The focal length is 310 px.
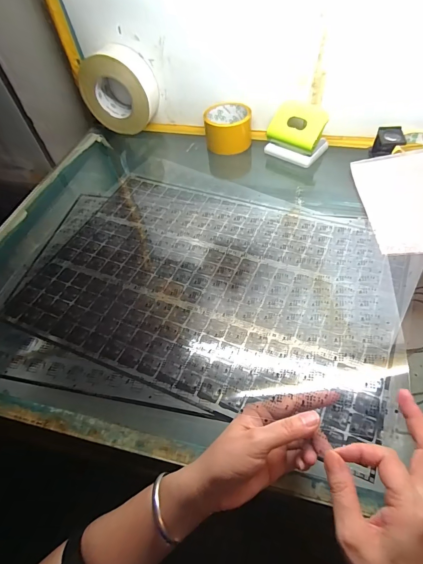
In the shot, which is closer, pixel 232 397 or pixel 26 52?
pixel 232 397

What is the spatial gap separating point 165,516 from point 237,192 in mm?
489

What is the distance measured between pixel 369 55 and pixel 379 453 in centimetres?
64.9

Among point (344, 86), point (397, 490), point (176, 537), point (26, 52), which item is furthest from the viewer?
point (26, 52)

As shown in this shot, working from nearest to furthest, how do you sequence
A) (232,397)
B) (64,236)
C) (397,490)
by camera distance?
(397,490), (232,397), (64,236)

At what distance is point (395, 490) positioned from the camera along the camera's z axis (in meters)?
0.21

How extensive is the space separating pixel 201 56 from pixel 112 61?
0.17m

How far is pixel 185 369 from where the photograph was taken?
36.2 cm

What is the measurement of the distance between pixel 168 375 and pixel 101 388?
77mm

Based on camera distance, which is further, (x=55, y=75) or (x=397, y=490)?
(x=55, y=75)

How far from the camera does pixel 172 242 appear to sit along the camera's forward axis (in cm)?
50.2

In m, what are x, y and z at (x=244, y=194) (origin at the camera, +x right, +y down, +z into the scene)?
(0.059, -0.153, 0.569)

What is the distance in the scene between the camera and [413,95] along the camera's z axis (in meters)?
0.58

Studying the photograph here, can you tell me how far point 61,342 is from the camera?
16.18 inches

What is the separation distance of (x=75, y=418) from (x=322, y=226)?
433mm

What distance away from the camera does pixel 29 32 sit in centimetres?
81.5

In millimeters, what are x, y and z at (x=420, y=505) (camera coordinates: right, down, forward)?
(148, 158, 200)

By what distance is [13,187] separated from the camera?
1059 millimetres

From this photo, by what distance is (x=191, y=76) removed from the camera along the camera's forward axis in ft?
2.18

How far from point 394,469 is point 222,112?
67.4cm

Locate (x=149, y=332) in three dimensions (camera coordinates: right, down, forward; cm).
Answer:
(-8.0, 6.6, 40.5)

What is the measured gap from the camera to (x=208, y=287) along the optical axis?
44.2 cm

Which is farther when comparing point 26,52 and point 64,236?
point 26,52
